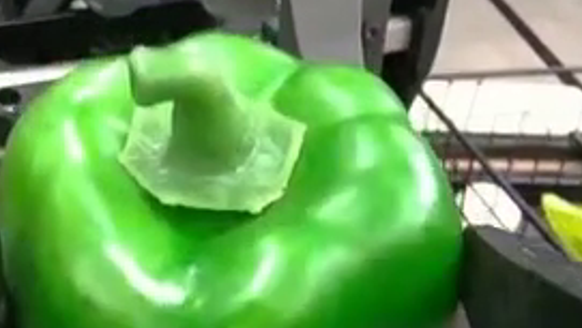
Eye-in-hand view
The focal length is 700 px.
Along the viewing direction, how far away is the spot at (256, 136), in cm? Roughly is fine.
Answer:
11
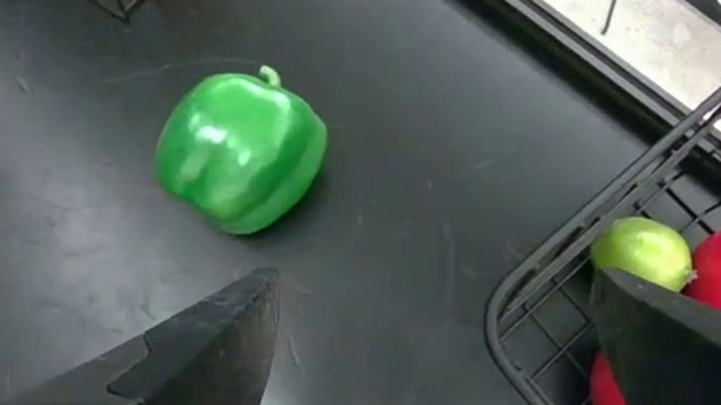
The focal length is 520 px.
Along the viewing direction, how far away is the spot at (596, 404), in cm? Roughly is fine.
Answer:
27
